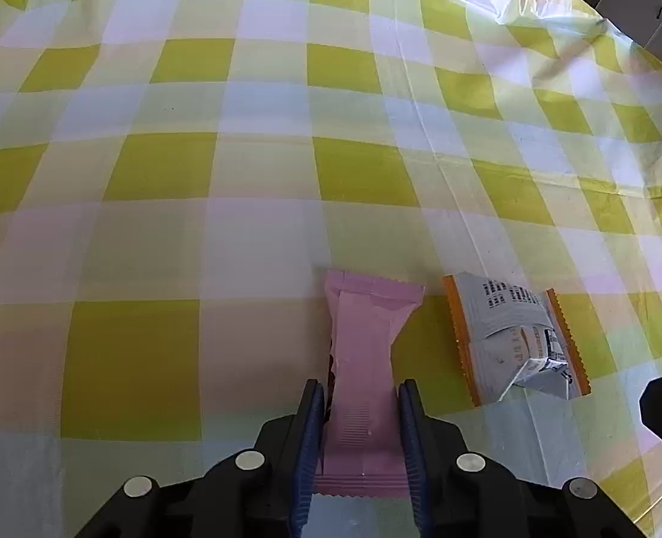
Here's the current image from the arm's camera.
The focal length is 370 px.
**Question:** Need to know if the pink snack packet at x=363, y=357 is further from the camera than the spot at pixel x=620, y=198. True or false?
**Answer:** false

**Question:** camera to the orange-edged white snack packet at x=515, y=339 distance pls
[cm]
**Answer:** 13.0

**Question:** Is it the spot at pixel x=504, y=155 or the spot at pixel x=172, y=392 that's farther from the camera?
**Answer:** spot at pixel x=504, y=155

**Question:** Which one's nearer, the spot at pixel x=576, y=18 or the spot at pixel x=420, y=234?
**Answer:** spot at pixel x=420, y=234

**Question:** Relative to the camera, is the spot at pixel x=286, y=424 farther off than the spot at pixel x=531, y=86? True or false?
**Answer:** false

